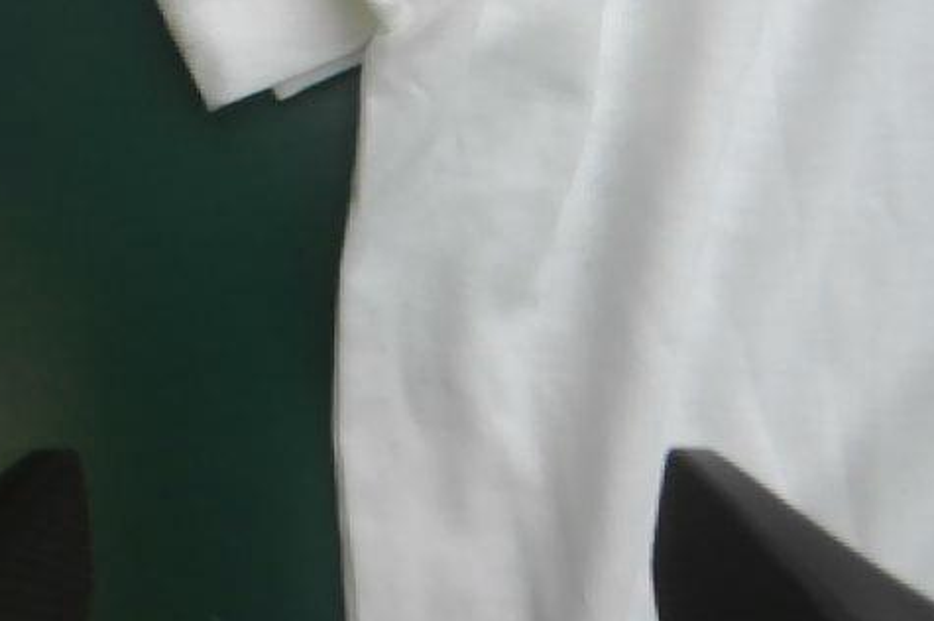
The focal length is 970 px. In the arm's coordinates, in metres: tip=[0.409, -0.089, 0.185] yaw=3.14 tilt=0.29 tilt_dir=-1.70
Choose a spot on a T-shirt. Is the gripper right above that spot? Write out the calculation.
T-shirt: pixel (681, 193)
Spot straight below the gripper: (359, 366)
Offset right in the picture ≈ 0.075 m
Offset up in the picture ≈ 0.038 m
Picture right, in the arm's axes = (cos(yaw), sin(yaw)) = (cos(3.14), sin(3.14)) = (-1.000, 0.002)
Picture up, in the arm's axes = (-sin(yaw), cos(yaw)) = (-0.002, -1.000)
Move = offset right × picture right + offset up × picture up = 0.075 × (-1.000, 0.002) + 0.038 × (-0.002, -1.000) = (-0.075, -0.038) m
New position = tip + move = (0.409, -0.089) + (-0.075, -0.038) = (0.334, -0.127) m
Length of the move = √((-0.075)² + (-0.038)²) = 0.084 m
Lined up (within 0.02 m)? 0.084 ≥ 0.02, so no
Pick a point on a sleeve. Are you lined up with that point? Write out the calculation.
Sleeve: pixel (262, 16)
Spot straight below the gripper: (359, 366)
Offset right in the picture ≈ -0.019 m
Offset up in the picture ≈ 0.080 m
Picture right, in the arm's axes = (cos(yaw), sin(yaw)) = (cos(3.14), sin(3.14)) = (-1.000, 0.002)
Picture up, in the arm's axes = (-sin(yaw), cos(yaw)) = (-0.002, -1.000)
Move = offset right × picture right + offset up × picture up = -0.019 × (-1.000, 0.002) + 0.080 × (-0.002, -1.000) = (0.019, -0.080) m
New position = tip + move = (0.409, -0.089) + (0.019, -0.080) = (0.428, -0.169) m
Length of the move = √(0.019² + (-0.080)²) = 0.082 m
Lined up (within 0.02 m)? 0.082 ≥ 0.02, so no
